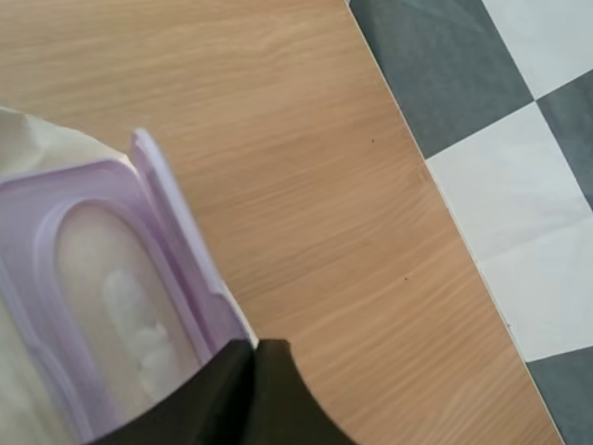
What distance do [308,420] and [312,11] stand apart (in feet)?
1.039

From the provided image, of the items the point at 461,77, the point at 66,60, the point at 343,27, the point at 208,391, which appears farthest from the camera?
the point at 343,27

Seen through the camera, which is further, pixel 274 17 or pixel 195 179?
pixel 274 17

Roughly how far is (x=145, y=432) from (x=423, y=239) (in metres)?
0.277

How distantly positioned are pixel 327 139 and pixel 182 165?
0.312 ft

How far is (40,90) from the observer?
248 mm

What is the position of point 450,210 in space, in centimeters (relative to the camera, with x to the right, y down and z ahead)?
(10.7, -0.8, 34.4)

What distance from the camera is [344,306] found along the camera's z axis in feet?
0.940

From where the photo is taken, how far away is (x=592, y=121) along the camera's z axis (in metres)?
0.280

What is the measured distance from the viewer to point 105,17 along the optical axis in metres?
0.274

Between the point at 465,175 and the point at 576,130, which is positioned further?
the point at 465,175

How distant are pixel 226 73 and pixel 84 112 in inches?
3.31

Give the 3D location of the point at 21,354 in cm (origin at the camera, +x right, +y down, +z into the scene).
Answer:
(-7.1, 3.4, 13.2)

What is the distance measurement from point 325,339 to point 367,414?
0.047 meters

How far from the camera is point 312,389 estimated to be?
0.264m

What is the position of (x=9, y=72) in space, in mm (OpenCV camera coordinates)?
(-137, -72, 244)

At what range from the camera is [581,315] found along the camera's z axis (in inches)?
12.08

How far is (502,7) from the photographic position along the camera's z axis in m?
0.297

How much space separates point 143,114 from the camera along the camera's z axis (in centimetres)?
26.8

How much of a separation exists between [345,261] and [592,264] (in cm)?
15.0

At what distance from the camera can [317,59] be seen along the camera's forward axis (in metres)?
0.331

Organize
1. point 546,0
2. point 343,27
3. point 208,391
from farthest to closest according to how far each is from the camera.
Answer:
point 343,27 > point 546,0 > point 208,391
